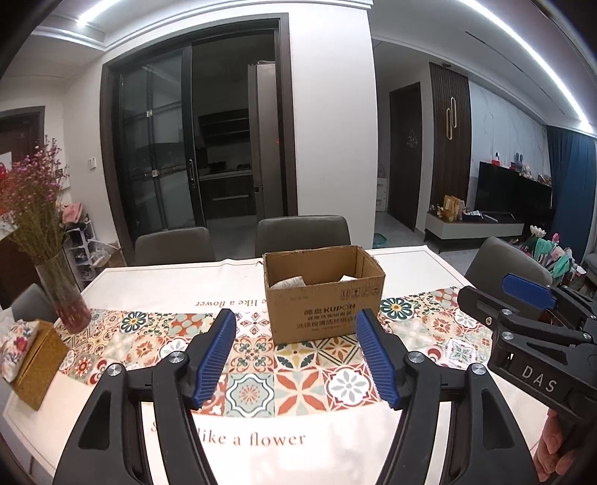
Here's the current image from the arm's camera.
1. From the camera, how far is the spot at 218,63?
Looks like 225 cm.
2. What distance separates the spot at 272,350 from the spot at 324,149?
It's about 134 cm.
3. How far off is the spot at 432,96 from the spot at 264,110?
Close to 201 cm.
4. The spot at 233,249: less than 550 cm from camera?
yep
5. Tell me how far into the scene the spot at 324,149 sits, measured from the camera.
Close to 142 cm.
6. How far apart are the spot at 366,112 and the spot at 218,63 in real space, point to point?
Around 249 cm, point to point.
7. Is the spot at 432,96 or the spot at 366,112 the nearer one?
The spot at 366,112 sits closer.
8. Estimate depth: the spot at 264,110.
Roughly 144 cm.
